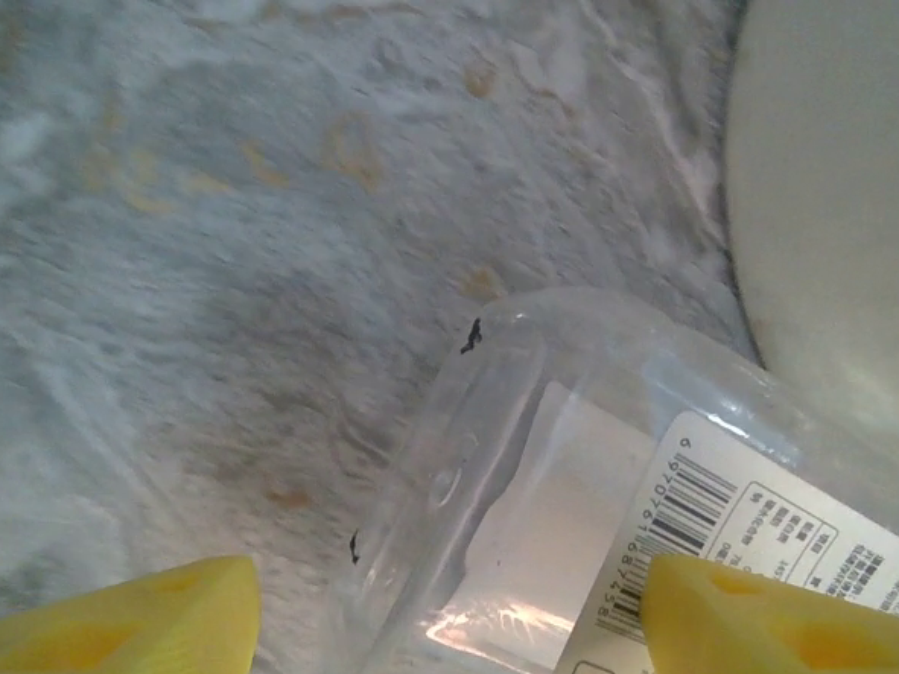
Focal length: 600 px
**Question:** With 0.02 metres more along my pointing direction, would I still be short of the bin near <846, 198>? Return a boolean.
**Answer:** True

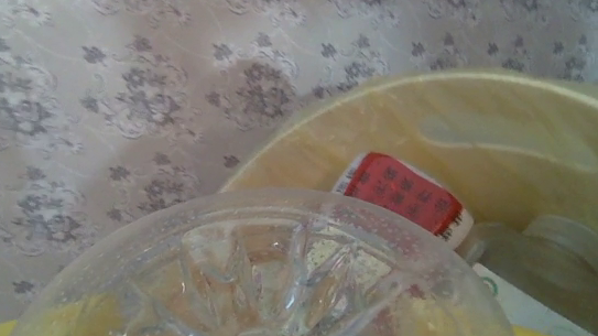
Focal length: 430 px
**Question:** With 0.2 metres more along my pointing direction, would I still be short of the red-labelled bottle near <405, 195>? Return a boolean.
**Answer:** False

